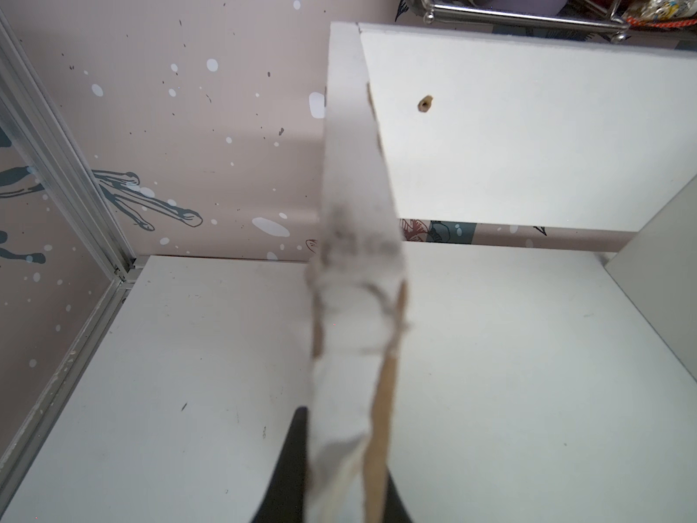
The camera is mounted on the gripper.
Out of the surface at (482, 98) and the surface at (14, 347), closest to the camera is the surface at (482, 98).
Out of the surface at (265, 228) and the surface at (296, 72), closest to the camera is the surface at (296, 72).
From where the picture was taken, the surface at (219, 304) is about 44.3 centimetres away.
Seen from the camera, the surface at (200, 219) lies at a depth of 47.6 centimetres.
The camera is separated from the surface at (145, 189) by 43.3 centimetres.
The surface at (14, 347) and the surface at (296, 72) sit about 47.0 centimetres from each other.
